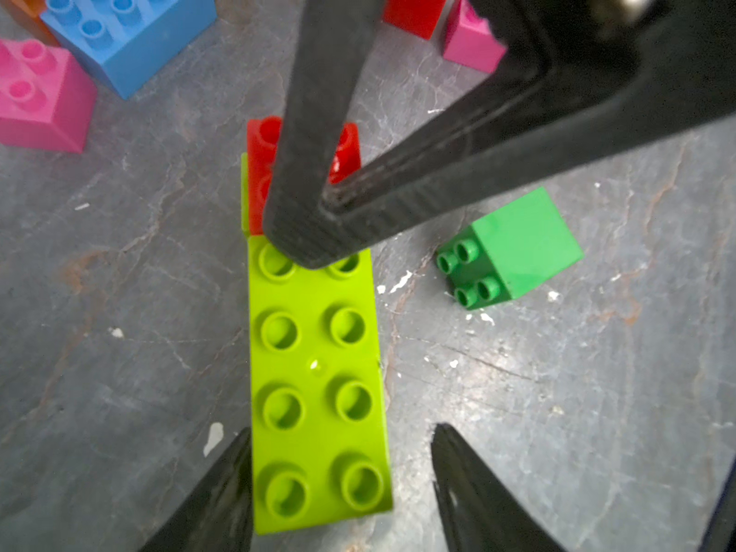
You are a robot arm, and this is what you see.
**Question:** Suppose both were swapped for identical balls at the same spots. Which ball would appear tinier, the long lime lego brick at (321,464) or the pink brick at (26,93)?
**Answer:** The pink brick

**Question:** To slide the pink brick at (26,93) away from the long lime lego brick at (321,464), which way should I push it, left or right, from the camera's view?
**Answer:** Left

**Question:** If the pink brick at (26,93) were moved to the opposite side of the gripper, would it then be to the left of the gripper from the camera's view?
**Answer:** No

